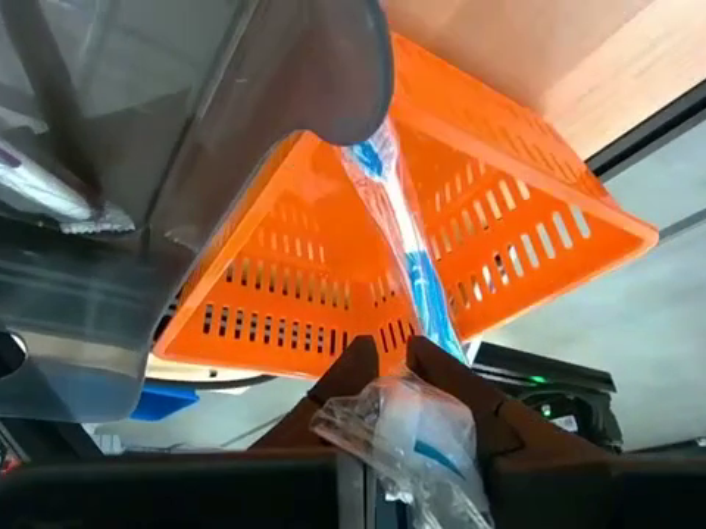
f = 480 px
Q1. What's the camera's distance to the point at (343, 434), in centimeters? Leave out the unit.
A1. 6

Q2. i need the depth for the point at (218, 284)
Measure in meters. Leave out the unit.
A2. 0.21

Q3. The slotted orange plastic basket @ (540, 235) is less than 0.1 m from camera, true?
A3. No.

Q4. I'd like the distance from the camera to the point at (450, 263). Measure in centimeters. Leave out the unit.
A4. 20

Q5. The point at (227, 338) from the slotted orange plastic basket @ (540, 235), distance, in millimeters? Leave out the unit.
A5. 134

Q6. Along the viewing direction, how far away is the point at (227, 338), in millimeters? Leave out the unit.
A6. 207

